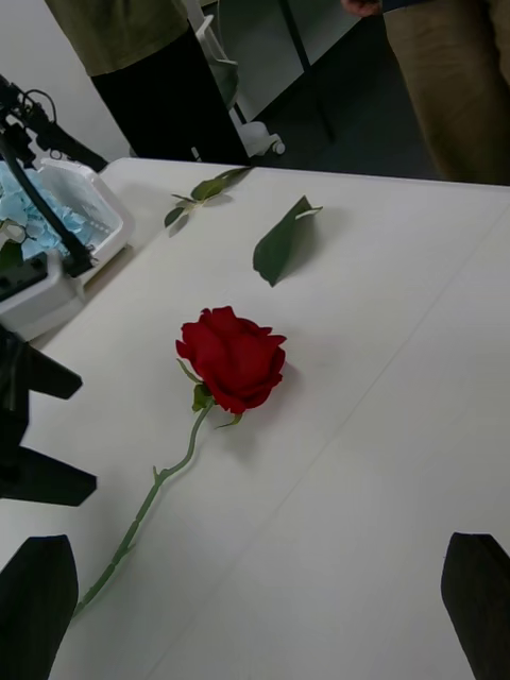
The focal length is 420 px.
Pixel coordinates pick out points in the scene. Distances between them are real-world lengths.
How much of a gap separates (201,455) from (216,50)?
1871 mm

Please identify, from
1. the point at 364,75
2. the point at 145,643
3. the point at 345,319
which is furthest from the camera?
the point at 364,75

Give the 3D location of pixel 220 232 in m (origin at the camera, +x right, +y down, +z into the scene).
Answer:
(-0.038, -0.142, 0.542)

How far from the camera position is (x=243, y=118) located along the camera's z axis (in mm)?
2525

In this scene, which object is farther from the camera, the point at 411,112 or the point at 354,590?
the point at 411,112

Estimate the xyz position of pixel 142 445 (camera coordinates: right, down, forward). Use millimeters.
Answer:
(-97, 95, 380)

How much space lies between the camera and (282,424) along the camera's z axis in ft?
1.057

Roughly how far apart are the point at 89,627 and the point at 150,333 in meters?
0.283

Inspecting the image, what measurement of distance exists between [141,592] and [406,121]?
2.066 m

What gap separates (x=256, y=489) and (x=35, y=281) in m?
0.199

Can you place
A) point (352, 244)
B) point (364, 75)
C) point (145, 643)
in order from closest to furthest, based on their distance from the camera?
1. point (145, 643)
2. point (352, 244)
3. point (364, 75)

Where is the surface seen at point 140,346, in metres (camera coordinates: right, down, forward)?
(-0.124, 0.006, 0.474)

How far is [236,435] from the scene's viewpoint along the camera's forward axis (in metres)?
0.337

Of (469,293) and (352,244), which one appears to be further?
(352,244)

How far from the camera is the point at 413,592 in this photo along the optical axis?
0.220 meters

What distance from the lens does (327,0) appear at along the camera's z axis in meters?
2.470

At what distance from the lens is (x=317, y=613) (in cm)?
23.5

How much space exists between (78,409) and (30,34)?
2137 millimetres

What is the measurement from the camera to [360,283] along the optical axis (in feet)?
1.220

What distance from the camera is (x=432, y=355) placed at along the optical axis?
0.296 meters

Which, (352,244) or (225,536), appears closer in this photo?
(225,536)

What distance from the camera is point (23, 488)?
225 millimetres

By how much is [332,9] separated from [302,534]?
3.142 metres
